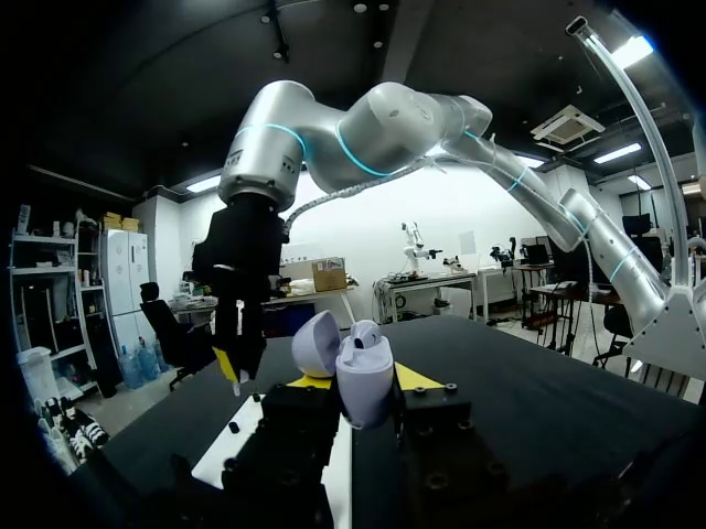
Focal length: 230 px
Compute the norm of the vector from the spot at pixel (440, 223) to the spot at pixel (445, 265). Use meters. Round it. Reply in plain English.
A string stretched from the spot at pixel (440, 223) to the spot at pixel (445, 265) would measure 1.0 metres.
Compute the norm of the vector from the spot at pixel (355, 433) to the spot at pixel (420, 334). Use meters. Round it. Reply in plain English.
A string stretched from the spot at pixel (355, 433) to the spot at pixel (420, 334) would measure 0.4 metres.
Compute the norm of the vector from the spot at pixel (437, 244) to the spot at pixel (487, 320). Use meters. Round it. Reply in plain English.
A string stretched from the spot at pixel (437, 244) to the spot at pixel (487, 320) would measure 1.3 metres.
